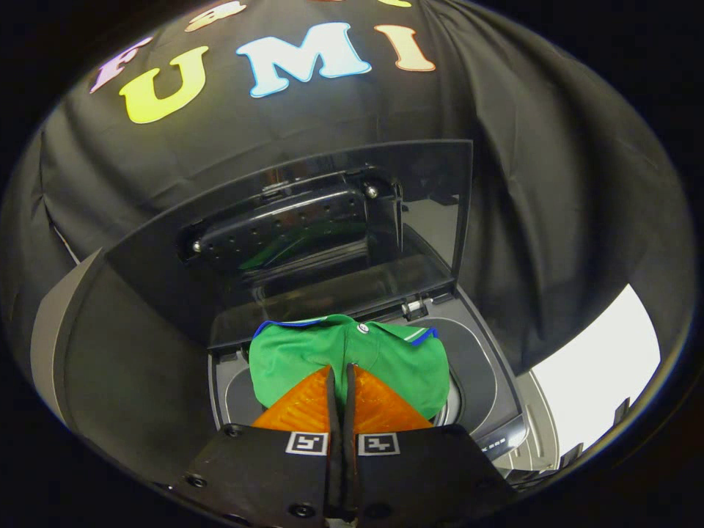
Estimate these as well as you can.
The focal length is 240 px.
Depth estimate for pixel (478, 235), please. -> 88.0 centimetres.
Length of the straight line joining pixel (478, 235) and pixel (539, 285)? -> 34.7 centimetres.
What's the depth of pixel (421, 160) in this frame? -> 17.6 centimetres.
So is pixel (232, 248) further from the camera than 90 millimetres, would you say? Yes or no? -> Yes.
